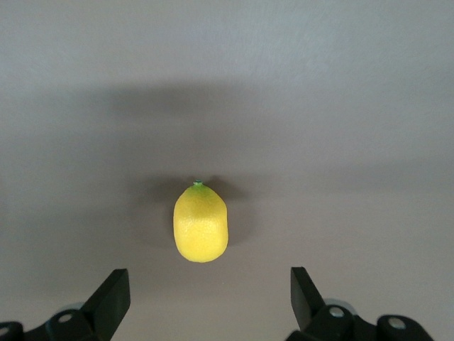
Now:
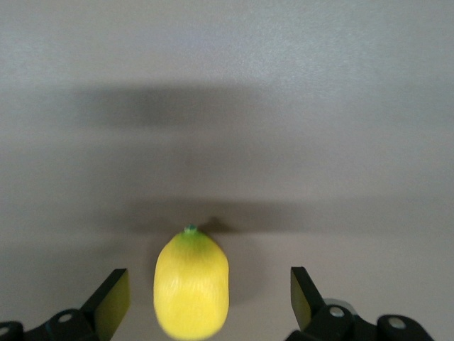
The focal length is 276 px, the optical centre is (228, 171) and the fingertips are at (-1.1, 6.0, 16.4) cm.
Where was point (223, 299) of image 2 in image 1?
[223, 231]
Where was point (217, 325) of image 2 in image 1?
[221, 249]
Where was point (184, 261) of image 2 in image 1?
[195, 204]
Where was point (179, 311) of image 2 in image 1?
[193, 238]
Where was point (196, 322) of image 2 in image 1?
[205, 246]
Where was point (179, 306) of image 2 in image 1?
[193, 234]
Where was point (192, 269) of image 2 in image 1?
[200, 208]
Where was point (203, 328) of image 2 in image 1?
[210, 251]
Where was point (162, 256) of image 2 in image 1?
[179, 201]
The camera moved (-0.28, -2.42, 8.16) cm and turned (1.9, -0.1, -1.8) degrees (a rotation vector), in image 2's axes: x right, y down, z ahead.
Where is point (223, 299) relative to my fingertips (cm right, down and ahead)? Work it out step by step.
Match in image 1: (223, 231)
Lens distortion: small
Corrected for the turn = (223, 231) rotated by (-1.9, 0.1, 1.8) degrees = (221, 240)
Shift in y = 240 - 299 = -59 px
Pixels from centre = 240 - 171 = 69 px
Depth = (focal length * move down - pixels from centre * move ahead) / shift = (276 * (-2.42) - 69 * 8.16) / (-59) = (-667.92 - 563.04) / (-59) = -1230.96 / (-59) = 20.9 cm
Right of the camera = (x - centre x) * depth / focal length = (223 - 228) * 20.9 / 276 = -0.4 cm
Down from the camera = (y - centre y) * depth / focal length = (299 - 171) * 20.9 / 276 = 9.7 cm
From the fingertips = (right, down, depth) - fingertips = (-0.4, 9.7, 20.9) - (-1.1, 6.0, 16.4) = (0.7, 3.7, 4.5) cm
If I closed now, would that point be between the fingertips? no
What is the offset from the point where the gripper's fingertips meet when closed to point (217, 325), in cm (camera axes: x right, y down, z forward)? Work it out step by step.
Match in image 1: (221, 249)
Lens distortion: small
Corrected for the turn = (221, 249) rotated by (-1.9, 0.1, 1.8) degrees = (219, 259)
Shift in y = 259 - 325 = -66 px
Pixels from centre = 259 - 171 = 88 px
Depth = (focal length * move down - pixels from centre * move ahead) / shift = (276 * (-2.42) - 88 * 8.16) / (-66) = (-667.92 - 718.08) / (-66) = -1386 / (-66) = 21.0 cm
Right of the camera = (x - centre x) * depth / focal length = (217 - 228) * 21.0 / 276 = -0.8 cm
Down from the camera = (y - centre y) * depth / focal length = (325 - 171) * 21.0 / 276 = 11.7 cm
From the fingertips = (right, down, depth) - fingertips = (-0.8, 11.7, 21.0) - (-1.1, 6.0, 16.4) = (0.3, 5.7, 4.6) cm
If I closed now, would that point be between the fingertips? no
